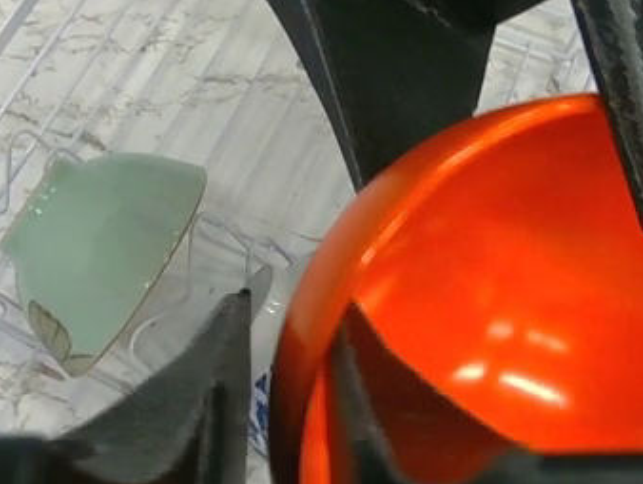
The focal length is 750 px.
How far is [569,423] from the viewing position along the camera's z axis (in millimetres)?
182

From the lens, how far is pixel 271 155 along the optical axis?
18.58 inches

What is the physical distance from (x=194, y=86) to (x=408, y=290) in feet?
1.17

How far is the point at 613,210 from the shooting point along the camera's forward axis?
161 millimetres

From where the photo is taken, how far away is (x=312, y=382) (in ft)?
0.39

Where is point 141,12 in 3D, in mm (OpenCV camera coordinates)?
(-125, -160, 510)

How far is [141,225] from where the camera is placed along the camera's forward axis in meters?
0.33

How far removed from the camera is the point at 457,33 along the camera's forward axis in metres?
0.20

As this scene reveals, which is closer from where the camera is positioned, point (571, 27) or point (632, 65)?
point (632, 65)

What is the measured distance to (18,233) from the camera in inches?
13.14

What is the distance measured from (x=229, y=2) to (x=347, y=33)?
36.2 cm

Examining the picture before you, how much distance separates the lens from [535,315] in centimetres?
17.8

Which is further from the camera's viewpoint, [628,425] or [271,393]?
[628,425]

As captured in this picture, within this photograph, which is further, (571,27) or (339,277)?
(571,27)

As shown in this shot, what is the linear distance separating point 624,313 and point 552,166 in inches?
1.74

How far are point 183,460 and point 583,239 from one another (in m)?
0.12

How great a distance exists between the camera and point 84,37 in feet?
1.65

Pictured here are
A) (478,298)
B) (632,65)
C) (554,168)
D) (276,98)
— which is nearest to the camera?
(632,65)

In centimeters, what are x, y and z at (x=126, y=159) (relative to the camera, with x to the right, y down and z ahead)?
(-9.2, -3.9, 34.9)

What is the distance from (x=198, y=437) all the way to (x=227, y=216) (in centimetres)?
38.2

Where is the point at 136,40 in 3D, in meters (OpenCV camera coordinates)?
(-0.127, -0.138, 0.501)

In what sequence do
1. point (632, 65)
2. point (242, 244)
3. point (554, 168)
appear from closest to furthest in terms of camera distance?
point (632, 65) < point (554, 168) < point (242, 244)

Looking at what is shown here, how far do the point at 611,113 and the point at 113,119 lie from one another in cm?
41.0
